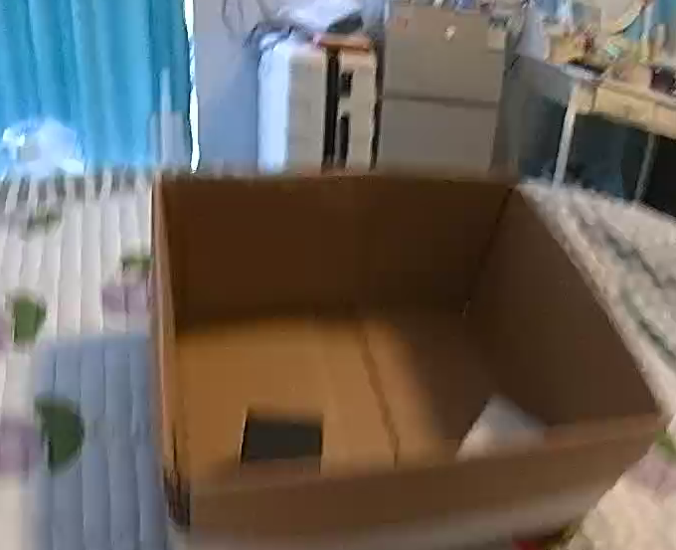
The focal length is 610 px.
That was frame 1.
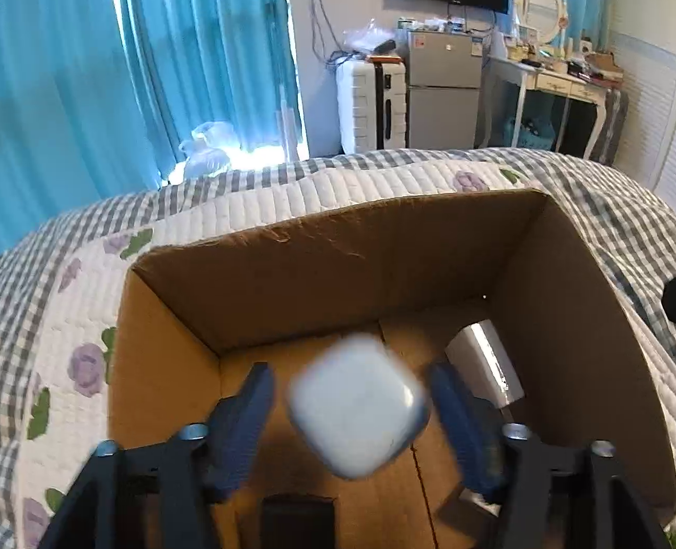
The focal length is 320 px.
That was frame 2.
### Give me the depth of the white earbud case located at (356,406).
0.09 metres

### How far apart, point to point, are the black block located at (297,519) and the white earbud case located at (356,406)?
0.09 metres

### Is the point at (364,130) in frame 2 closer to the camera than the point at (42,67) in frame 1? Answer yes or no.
Yes

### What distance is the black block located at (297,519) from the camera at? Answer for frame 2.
0.12 metres

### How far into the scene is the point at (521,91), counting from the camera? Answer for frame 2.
1.28 metres

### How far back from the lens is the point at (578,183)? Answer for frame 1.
2.13 metres

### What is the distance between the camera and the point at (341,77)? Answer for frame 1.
1.70 metres

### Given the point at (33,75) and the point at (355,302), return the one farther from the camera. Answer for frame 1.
The point at (33,75)

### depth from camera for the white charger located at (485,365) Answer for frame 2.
0.16 metres

